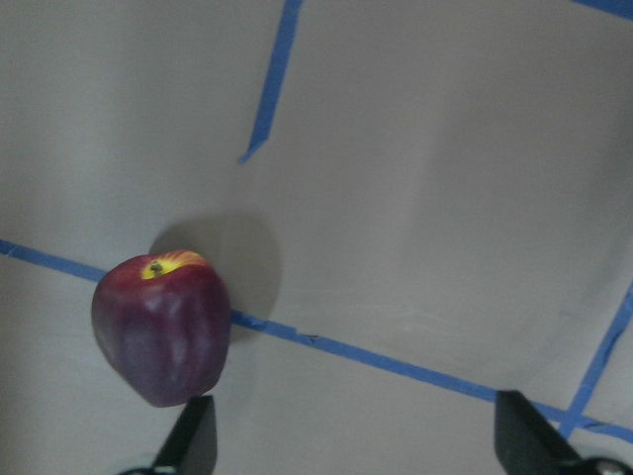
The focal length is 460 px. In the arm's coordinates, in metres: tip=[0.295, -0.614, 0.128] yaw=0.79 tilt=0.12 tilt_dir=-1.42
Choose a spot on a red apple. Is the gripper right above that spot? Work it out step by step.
Red apple: pixel (161, 307)
Going straight down, the gripper lands at: (352, 286)
Gap right in the picture ≈ -0.098 m
Gap up in the picture ≈ 0.008 m (measured in the arm's xy plane; from this camera angle, the point appears below the landing spot)
Picture right, in the arm's axes = (cos(yaw), sin(yaw)) = (cos(0.79), sin(0.79)) = (0.704, 0.710)
Picture up, in the arm's axes = (-sin(yaw), cos(yaw)) = (-0.710, 0.704)
Move = gap right * picture right + gap up * picture up = -0.098 * (0.704, 0.710) + 0.008 * (-0.710, 0.704) = (-0.075, -0.064) m
Goal = tip + move = (0.295, -0.614) + (-0.075, -0.064) = (0.220, -0.678) m
Distance to move = sqrt((-0.075)^2 + (-0.064)^2) = 0.099 m
Lined up (within 0.02 m)? 0.099 >= 0.02, so no
